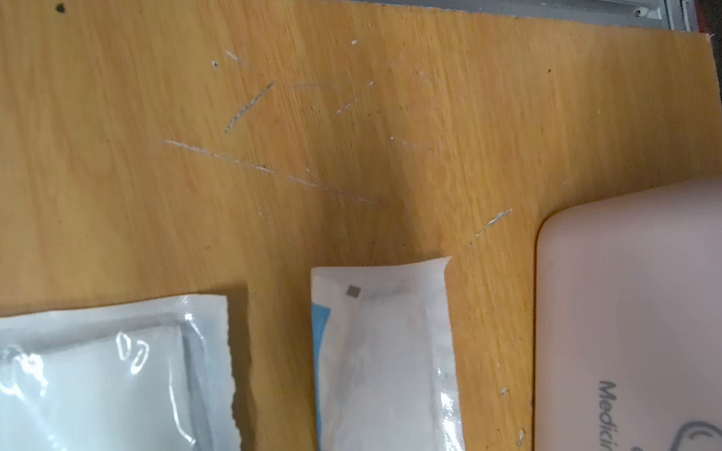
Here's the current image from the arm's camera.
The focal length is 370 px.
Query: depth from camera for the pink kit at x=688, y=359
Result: approximately 14.9 centimeters
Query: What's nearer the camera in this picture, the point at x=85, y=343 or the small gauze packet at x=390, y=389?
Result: the point at x=85, y=343
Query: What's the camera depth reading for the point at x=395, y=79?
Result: approximately 17.9 centimeters
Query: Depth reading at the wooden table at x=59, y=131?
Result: approximately 10.4 centimeters
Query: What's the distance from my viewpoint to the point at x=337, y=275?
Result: approximately 14.4 centimeters
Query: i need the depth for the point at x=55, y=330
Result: approximately 9.1 centimeters
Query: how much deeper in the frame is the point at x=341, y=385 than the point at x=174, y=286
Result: approximately 2.3 centimeters
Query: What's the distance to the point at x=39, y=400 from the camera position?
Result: approximately 8.3 centimeters
